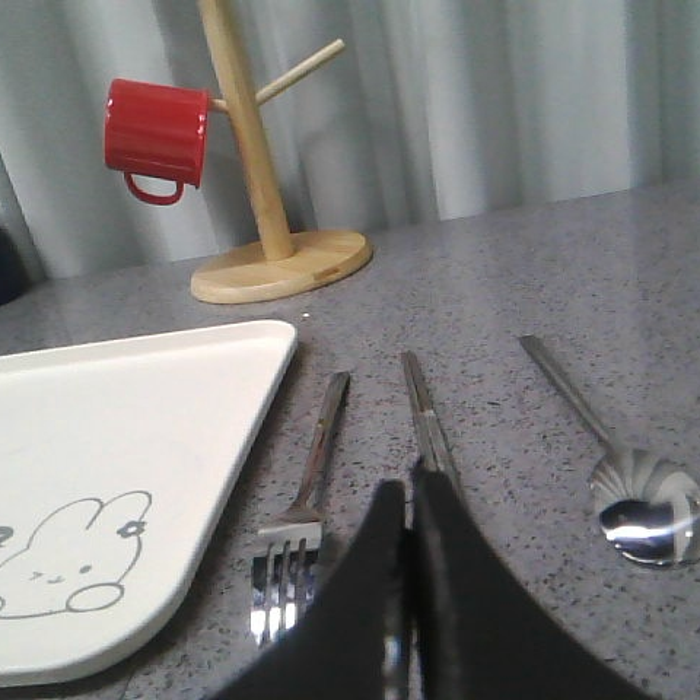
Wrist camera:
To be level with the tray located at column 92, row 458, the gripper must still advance 209 mm.
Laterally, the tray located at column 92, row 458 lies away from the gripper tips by 154 mm to the left.
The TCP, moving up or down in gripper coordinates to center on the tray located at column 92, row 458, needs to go 110 mm down.
